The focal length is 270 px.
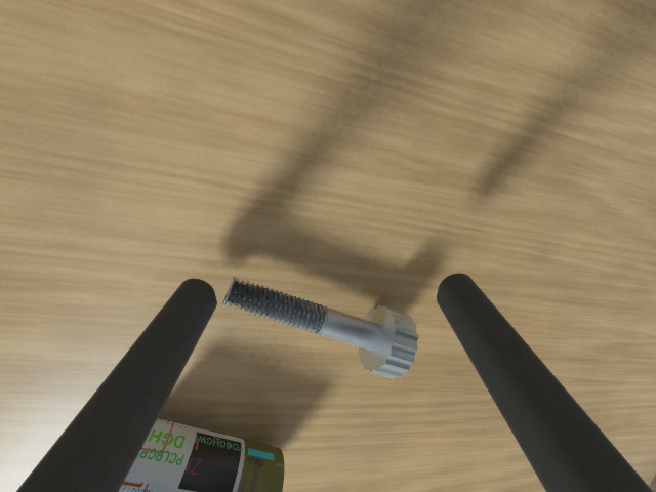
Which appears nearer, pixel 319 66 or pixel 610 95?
pixel 319 66

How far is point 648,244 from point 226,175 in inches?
9.24

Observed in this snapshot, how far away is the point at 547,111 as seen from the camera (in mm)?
123

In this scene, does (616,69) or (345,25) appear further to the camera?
(616,69)

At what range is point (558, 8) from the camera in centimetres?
11.2

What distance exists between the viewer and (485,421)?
16.7cm

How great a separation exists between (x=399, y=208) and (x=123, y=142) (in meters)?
0.109

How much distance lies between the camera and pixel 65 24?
0.083 metres

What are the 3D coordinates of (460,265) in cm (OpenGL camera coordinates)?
(6.7, -1.0, -13.4)

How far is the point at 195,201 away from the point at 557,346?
0.215 m

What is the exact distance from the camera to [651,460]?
21.8 centimetres

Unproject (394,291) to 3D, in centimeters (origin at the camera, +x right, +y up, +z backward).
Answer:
(3.2, -2.2, -13.0)

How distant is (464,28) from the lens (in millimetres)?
107

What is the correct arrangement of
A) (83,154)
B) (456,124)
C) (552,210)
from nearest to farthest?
(83,154) → (456,124) → (552,210)

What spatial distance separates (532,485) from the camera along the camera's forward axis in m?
0.193

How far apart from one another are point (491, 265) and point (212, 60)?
0.152 meters

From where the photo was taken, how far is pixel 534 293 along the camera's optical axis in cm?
14.8
